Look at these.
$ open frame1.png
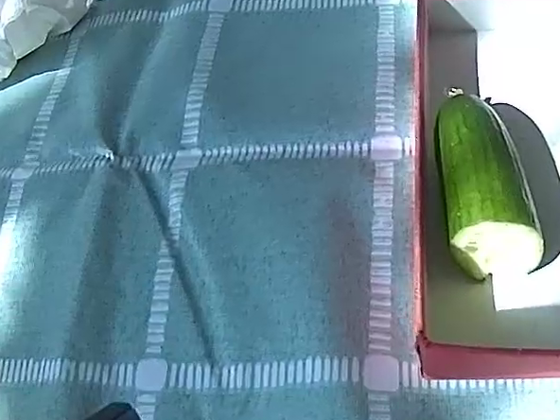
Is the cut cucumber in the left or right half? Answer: right
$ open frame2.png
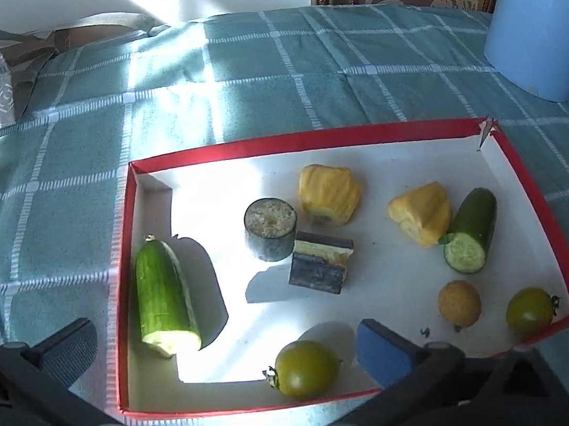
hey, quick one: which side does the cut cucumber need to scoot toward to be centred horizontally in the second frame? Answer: right
